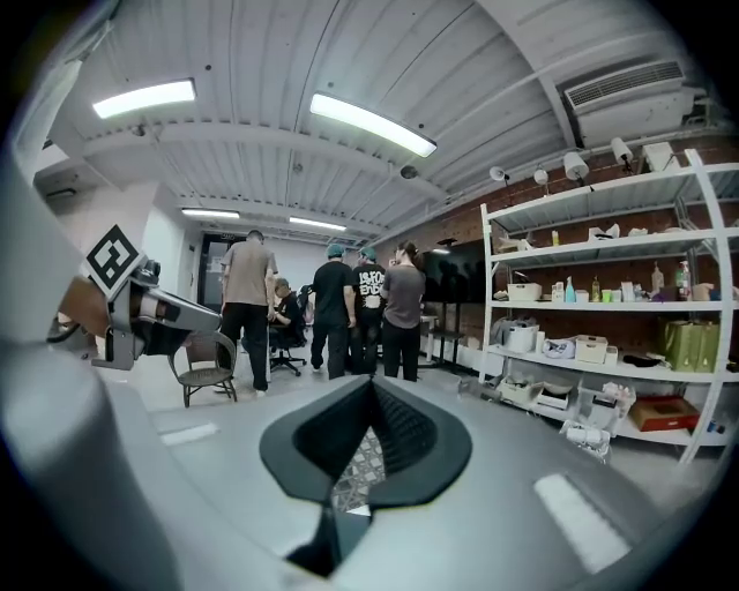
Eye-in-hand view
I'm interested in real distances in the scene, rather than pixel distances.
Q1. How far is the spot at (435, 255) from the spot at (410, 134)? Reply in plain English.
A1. They're about 1.44 m apart.

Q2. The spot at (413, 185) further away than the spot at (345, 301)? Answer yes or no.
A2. Yes

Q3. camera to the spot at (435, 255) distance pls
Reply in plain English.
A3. I'd say 2.21 m.

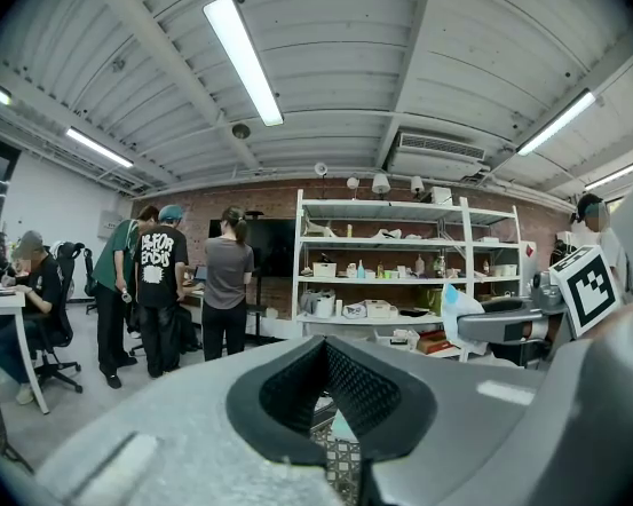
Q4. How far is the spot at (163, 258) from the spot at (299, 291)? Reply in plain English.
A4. They're about 1.55 m apart.

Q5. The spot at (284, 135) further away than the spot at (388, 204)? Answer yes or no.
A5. Yes

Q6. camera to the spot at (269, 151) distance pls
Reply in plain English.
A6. I'd say 2.43 m.

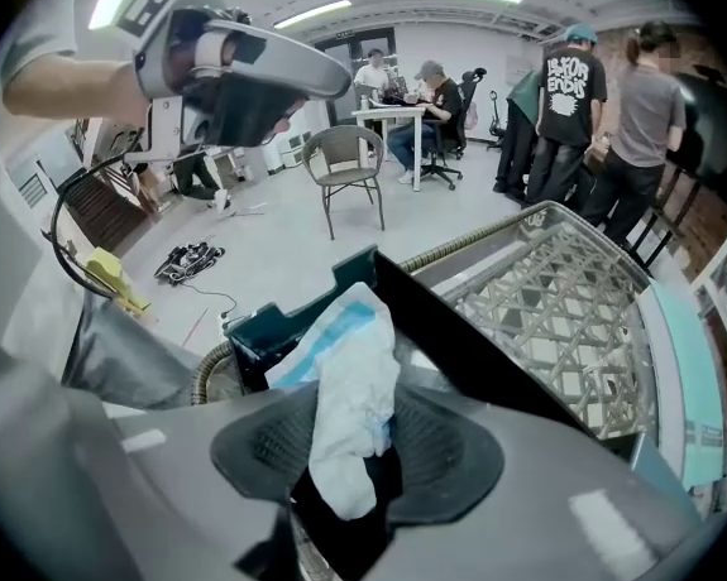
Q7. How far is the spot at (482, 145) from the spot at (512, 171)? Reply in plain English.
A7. They're about 2.68 m apart.

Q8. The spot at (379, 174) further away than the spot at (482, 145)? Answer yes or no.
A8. No

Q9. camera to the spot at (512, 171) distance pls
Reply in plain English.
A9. I'd say 1.32 m.

